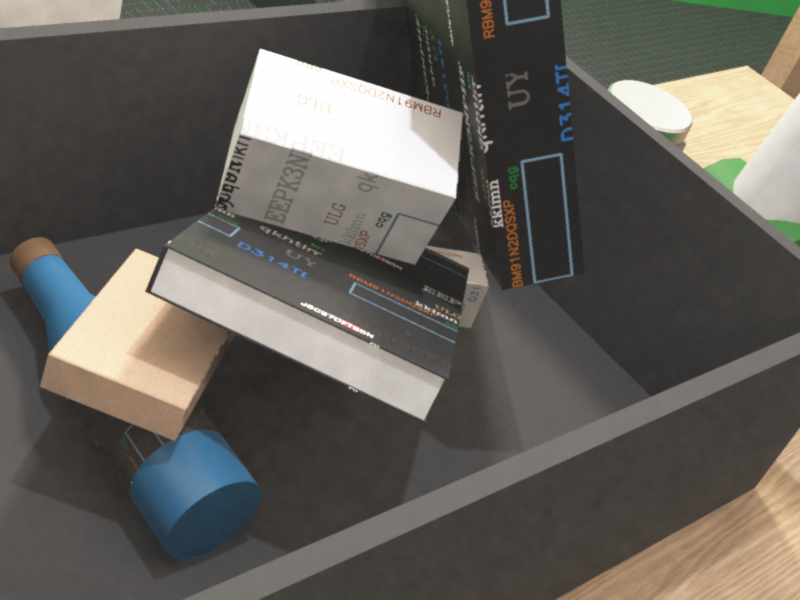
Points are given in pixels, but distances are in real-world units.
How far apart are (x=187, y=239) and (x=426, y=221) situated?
14.4cm

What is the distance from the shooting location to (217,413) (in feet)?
2.40

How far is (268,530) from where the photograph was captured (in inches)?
26.56

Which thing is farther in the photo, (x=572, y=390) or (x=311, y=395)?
(x=572, y=390)

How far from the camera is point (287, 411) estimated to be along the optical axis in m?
0.75

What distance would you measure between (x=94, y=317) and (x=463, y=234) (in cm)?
39.6

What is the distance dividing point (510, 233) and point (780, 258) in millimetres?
207

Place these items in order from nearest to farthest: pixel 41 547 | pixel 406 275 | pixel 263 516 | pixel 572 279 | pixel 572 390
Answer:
pixel 41 547, pixel 263 516, pixel 406 275, pixel 572 390, pixel 572 279

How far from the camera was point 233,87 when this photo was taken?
809 millimetres

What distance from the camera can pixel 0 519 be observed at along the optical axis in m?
0.63

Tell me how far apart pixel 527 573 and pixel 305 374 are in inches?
8.81

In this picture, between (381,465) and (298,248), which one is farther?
(381,465)

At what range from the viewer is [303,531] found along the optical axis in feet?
2.24

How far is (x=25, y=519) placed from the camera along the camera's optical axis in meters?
0.63

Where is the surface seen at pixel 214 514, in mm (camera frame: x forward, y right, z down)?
(626, -100, 116)

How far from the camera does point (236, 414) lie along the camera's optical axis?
2.413 feet

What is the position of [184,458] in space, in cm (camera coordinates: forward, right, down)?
(62.1, -11.5, 8.5)
